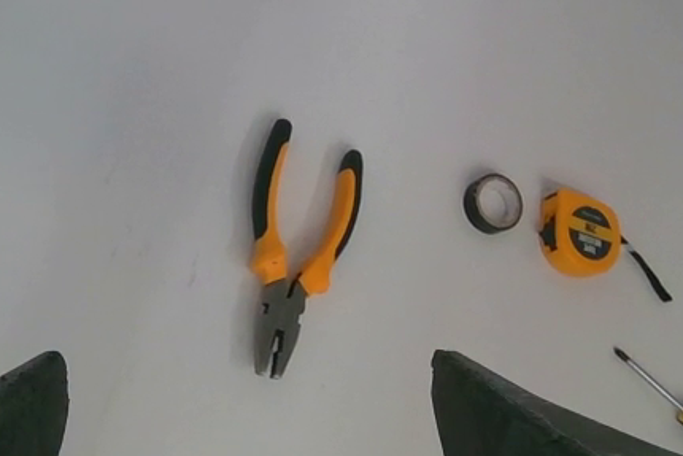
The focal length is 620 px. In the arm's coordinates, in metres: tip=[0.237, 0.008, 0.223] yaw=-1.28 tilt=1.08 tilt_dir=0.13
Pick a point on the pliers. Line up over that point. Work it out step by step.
Pliers: pixel (286, 293)
Where the gripper would land: (145, 391)
Gap right in the picture: about 0.081 m
Gap up in the picture: about 0.058 m
Picture right, in the arm's axes = (cos(yaw), sin(yaw)) = (cos(-1.28), sin(-1.28)) = (0.287, -0.958)
Picture up, in the arm's axes = (-sin(yaw), cos(yaw)) = (0.958, 0.287)
Move = gap right * picture right + gap up * picture up = 0.081 * (0.287, -0.958) + 0.058 * (0.958, 0.287) = (0.079, -0.061) m
New position = tip + move = (0.237, 0.008) + (0.079, -0.061) = (0.316, -0.053) m
Distance to move = sqrt(0.079^2 + (-0.061)^2) = 0.100 m
Already lined up (within 0.02 m)? 0.100 >= 0.02, so no
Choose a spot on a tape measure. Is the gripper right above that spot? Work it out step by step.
Tape measure: pixel (582, 240)
Where the gripper would land: (145, 391)
Gap right in the picture: about 0.307 m
Gap up in the picture: about 0.105 m
Picture right, in the arm's axes = (cos(yaw), sin(yaw)) = (cos(-1.28), sin(-1.28)) = (0.287, -0.958)
Picture up, in the arm's axes = (-sin(yaw), cos(yaw)) = (0.958, 0.287)
Move = gap right * picture right + gap up * picture up = 0.307 * (0.287, -0.958) + 0.105 * (0.958, 0.287) = (0.189, -0.264) m
New position = tip + move = (0.237, 0.008) + (0.189, -0.264) = (0.426, -0.256) m
Distance to move = sqrt(0.189^2 + (-0.264)^2) = 0.325 m
Lined up (within 0.02 m)? 0.325 >= 0.02, so no
